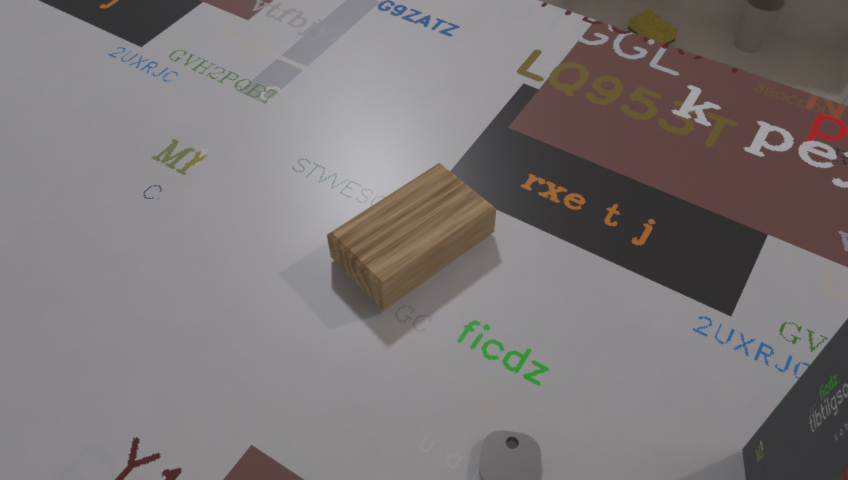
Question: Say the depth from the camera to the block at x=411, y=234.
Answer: 26.3 centimetres

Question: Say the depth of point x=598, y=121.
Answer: 32.1 centimetres

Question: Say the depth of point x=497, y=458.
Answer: 22.6 centimetres

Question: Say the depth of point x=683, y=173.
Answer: 30.2 centimetres

